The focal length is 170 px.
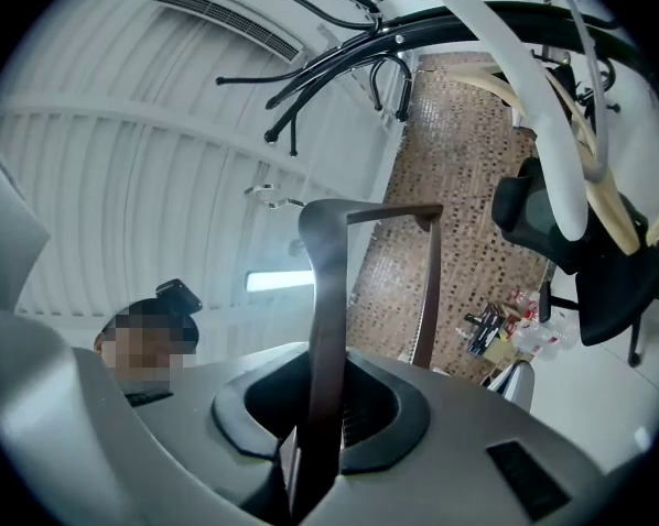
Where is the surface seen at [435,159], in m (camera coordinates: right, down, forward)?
(1.818, -1.750, 2.321)

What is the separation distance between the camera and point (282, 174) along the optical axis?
2029 mm

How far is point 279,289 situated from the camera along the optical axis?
2662 mm

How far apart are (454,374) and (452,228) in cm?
228.3

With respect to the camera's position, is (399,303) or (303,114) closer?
(303,114)

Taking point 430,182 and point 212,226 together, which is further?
point 430,182

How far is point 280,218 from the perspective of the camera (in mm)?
2254

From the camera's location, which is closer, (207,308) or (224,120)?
(224,120)

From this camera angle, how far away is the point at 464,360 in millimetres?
1968

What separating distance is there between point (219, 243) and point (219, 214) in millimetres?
361

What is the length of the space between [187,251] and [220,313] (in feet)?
3.22

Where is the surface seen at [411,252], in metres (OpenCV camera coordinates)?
(1.353, -0.169, 2.626)

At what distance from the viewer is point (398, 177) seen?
277.8 cm

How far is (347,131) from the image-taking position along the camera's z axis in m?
2.41

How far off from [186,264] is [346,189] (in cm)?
261.6

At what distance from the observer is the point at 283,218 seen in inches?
90.16

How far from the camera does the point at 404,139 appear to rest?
2.65 metres

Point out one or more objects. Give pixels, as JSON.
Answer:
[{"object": "dark brown wooden clothes hanger", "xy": [327, 295]}]
